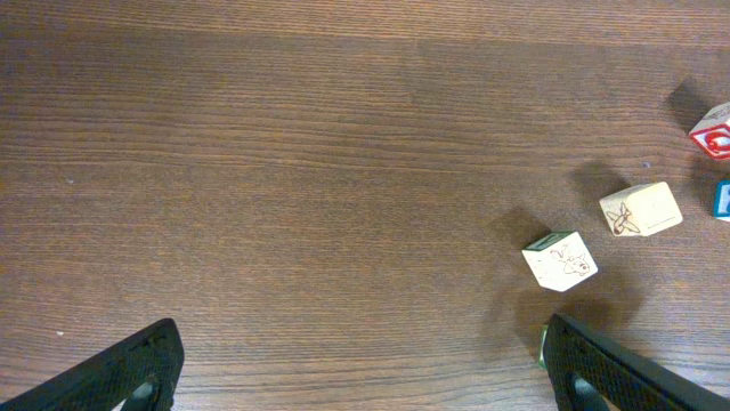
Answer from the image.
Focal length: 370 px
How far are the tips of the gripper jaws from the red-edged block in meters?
Something like 0.328 m.
